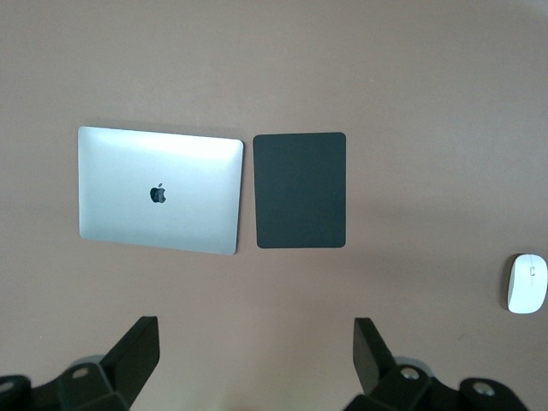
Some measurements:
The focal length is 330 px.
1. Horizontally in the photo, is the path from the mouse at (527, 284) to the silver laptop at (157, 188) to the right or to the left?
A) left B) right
A
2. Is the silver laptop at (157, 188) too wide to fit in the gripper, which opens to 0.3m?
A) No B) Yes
A
